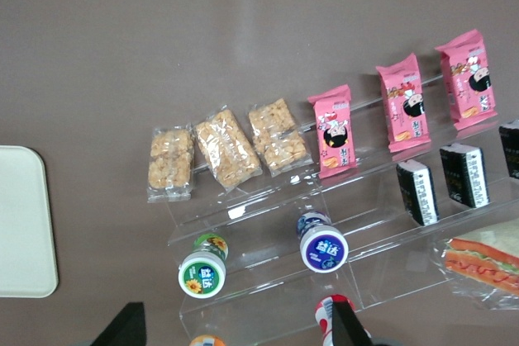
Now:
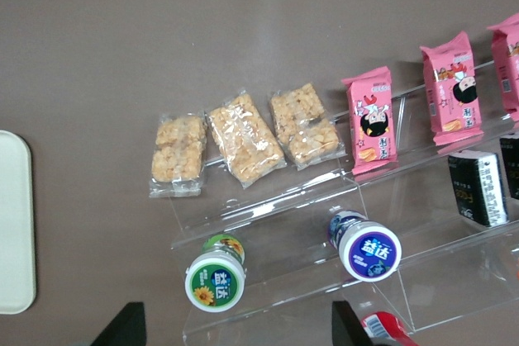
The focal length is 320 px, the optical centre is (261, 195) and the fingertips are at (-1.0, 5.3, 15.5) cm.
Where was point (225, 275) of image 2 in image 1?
[209, 271]
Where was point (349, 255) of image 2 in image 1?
[306, 253]
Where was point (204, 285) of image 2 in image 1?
[193, 278]
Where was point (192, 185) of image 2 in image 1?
[182, 191]
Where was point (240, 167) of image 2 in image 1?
[223, 174]
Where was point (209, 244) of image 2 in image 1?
[198, 243]
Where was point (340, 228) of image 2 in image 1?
[303, 228]
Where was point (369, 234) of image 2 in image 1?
[321, 237]
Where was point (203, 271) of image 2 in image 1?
[192, 267]
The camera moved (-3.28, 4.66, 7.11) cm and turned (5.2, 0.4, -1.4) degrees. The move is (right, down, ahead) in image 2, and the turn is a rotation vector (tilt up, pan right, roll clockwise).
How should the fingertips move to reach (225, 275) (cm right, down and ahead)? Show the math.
Match in image 1: (209, 271)
Lens distortion: small
With the camera's turn undone = (209, 271) rotated by (-5.2, -0.4, 1.4) degrees = (203, 301)
Disparity in y = 301 - 275 = 26 px
Pixels from centre = 301 - 195 = 106 px
Depth = (focal length · move down - pixels from centre · move ahead) / disparity = (320 · 4.66 - 106 · 7.11) / 26 = (1491.2 - 753.66) / 26 = 737.54 / 26 = 28.4 cm
Right of the camera = (x - centre x) · depth / focal length = (225 - 261) · 28.4 / 320 = -3.2 cm
Down from the camera = (y - centre y) · depth / focal length = (275 - 195) · 28.4 / 320 = 7.1 cm
From the fingertips = (right, down, depth) - fingertips = (-3.2, 7.1, 28.4) - (-1.0, 5.3, 15.5) = (-2.2, 1.8, 12.9) cm
Between the fingers? no
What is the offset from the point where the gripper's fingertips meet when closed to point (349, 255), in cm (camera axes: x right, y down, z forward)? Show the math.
Match in image 1: (306, 253)
Lens distortion: small
With the camera's turn undone = (306, 253) rotated by (-5.2, -0.4, 1.4) degrees = (303, 285)
Disparity in x = 303 - 349 = -46 px
Pixels from centre = 303 - 261 = 42 px
Depth = (focal length · move right - pixels from centre · move ahead) / disparity = (320 · (-3.28) - 42 · 7.11) / (-46) = (-1049.6 - 298.62) / (-46) = -1348.22 / (-46) = 29.3 cm
Right of the camera = (x - centre x) · depth / focal length = (349 - 261) · 29.3 / 320 = 8.1 cm
Down from the camera = (y - centre y) · depth / focal length = (255 - 195) · 29.3 / 320 = 5.5 cm
From the fingertips = (right, down, depth) - fingertips = (8.1, 5.5, 29.3) - (-1.0, 5.3, 15.5) = (9.1, 0.2, 13.8) cm
Between the fingers? no
